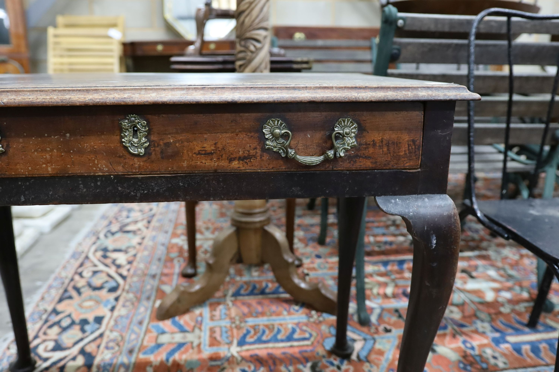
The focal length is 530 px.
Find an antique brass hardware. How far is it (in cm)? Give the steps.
Pixel: (338, 140)
Edges: (266, 141), (356, 142)
Apparent size = √((356 − 266)² + (142 − 141)²) = 90 px
Actual size ≈ 12.7 cm
Distance = focal length × actual size / apparent size = 530 × 12.7 / 90 = 74.8 cm
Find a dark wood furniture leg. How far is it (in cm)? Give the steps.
Pixel: (346, 267)
Edges: (340, 357), (351, 197)
Apparent size = √((351 − 340)² + (357 − 197)²) = 160 px
Actual size ≈ 32.8 cm
Distance = focal length × actual size / apparent size = 530 × 32.8 / 160 = 108.7 cm
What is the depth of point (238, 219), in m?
1.359
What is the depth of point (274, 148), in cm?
75.7
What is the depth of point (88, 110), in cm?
73.2
